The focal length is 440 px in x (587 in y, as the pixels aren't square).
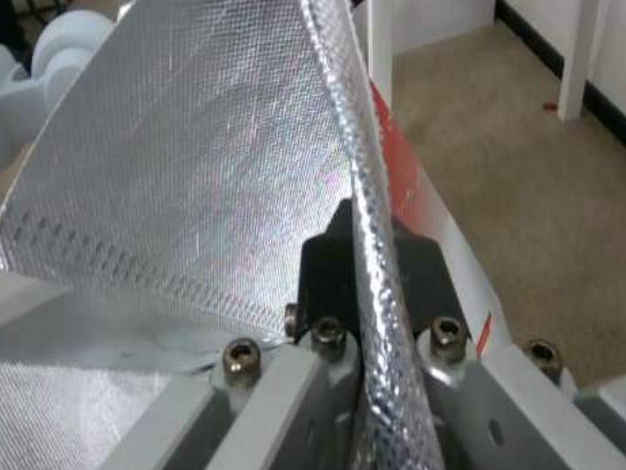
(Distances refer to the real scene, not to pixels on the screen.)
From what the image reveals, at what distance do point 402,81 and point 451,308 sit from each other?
1326 mm

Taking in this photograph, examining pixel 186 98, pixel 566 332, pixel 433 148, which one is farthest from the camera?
pixel 433 148

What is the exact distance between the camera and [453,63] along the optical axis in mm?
1357

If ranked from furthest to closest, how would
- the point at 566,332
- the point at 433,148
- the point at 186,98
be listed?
the point at 433,148 > the point at 566,332 > the point at 186,98

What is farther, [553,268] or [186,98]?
[553,268]

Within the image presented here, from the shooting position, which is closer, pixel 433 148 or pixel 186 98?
pixel 186 98

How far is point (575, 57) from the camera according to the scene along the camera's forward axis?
1.034 m

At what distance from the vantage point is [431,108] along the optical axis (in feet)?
4.142

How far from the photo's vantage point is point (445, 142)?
1170mm

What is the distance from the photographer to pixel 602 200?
3.206ft

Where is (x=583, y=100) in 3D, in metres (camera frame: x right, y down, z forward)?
(0.733, -0.272, 1.150)

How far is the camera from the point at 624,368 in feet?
2.521

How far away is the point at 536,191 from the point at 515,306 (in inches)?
10.73

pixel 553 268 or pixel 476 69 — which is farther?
pixel 476 69

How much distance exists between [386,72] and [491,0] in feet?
2.242

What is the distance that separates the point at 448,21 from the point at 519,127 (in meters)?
0.421

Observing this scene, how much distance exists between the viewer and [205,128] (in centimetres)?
17.2

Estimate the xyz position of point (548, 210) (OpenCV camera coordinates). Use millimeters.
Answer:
(543, -42, 990)

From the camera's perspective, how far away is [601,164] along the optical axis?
1032mm

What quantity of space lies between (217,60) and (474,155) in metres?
1.070

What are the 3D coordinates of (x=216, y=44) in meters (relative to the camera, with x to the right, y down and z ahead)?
(-0.036, -0.053, 0.163)

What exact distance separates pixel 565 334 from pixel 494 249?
19.7cm

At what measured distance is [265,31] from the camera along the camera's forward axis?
161mm
